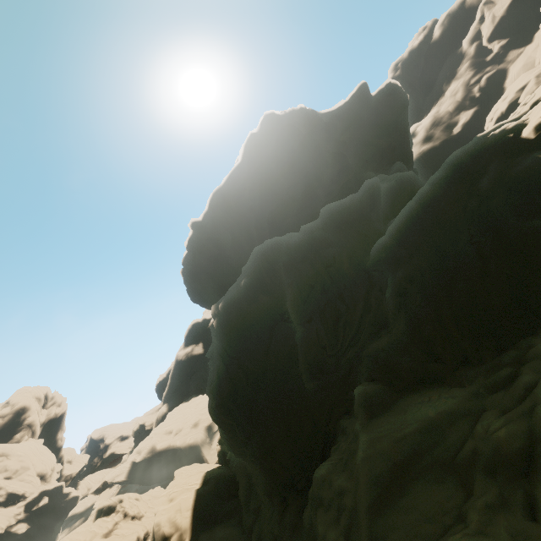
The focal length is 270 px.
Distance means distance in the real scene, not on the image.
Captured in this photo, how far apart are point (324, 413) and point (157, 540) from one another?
22.8 metres

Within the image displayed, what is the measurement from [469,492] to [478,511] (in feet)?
2.86

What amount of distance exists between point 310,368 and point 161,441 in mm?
75695

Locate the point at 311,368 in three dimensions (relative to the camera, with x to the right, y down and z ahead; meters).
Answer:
(2.85, 6.85, 18.83)

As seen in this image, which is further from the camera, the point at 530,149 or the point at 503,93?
the point at 503,93

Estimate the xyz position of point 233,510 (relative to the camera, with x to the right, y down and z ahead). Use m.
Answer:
(-3.72, 24.35, 27.39)

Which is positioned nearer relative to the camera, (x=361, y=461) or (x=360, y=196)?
(x=361, y=461)

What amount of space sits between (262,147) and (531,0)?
66.9 meters

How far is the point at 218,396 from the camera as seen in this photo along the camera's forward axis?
2055 cm

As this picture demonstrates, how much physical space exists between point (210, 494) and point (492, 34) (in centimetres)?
10184

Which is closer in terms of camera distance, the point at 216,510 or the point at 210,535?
the point at 210,535

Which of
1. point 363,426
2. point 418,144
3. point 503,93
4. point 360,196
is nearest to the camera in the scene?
point 363,426

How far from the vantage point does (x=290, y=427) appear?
20.3 meters

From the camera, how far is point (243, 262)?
43.2 m

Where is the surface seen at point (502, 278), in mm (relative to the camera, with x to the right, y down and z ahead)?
(11641, 403, 13570)

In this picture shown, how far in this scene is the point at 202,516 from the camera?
89.4 feet

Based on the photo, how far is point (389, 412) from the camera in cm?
1425

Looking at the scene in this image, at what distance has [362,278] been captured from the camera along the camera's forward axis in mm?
19438

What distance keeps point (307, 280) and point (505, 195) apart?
11.3m

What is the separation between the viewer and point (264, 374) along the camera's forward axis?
20.5 meters

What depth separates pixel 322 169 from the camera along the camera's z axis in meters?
39.0

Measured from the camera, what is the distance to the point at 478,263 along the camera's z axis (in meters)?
14.3

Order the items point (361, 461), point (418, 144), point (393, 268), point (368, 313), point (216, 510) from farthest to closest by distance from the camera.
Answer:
1. point (418, 144)
2. point (216, 510)
3. point (368, 313)
4. point (393, 268)
5. point (361, 461)
